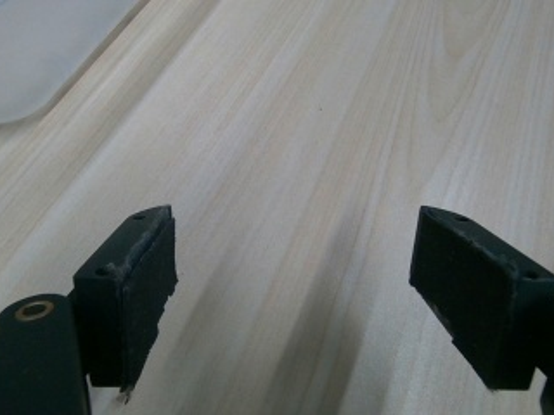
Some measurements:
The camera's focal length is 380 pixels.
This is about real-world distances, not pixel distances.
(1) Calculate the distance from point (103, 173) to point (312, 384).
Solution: Best guess: 10.5 centimeters.
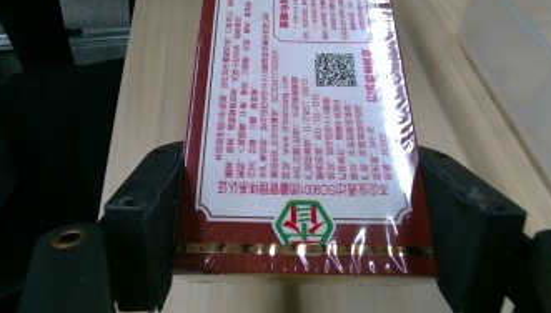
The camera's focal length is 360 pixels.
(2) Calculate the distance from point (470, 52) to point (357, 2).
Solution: Best guess: 15.5 centimeters.
